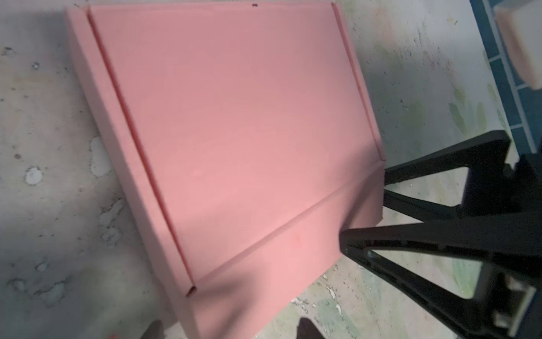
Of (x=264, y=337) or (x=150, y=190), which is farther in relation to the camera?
(x=264, y=337)

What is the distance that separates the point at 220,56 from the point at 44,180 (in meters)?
0.094

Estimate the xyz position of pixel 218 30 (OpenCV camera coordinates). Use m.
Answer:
(-0.026, -0.059, 0.119)

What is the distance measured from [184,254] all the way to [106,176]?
5.9 cm

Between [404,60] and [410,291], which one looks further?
[404,60]

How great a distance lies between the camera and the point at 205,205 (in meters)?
0.101

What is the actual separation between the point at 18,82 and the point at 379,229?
18.8 centimetres

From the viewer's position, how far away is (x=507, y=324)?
12.3cm

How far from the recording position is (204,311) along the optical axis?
0.312ft

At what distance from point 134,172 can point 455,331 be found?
161 millimetres

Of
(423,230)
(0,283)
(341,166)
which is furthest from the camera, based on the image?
(341,166)

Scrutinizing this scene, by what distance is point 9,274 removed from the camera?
86 millimetres

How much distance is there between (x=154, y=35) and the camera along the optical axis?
0.098 meters

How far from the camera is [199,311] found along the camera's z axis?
93 millimetres

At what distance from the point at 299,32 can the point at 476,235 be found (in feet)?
0.408

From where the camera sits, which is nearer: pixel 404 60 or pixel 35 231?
pixel 35 231

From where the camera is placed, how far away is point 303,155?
0.471ft

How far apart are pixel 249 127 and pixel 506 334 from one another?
0.445ft

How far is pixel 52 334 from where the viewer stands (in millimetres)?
91

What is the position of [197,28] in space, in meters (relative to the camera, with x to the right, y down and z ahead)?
(-0.033, -0.058, 0.113)

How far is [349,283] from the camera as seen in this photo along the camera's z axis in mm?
207

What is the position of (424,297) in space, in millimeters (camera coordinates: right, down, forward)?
(75, 60, 141)

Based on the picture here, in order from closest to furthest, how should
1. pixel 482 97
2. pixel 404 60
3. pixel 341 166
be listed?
pixel 341 166 → pixel 404 60 → pixel 482 97
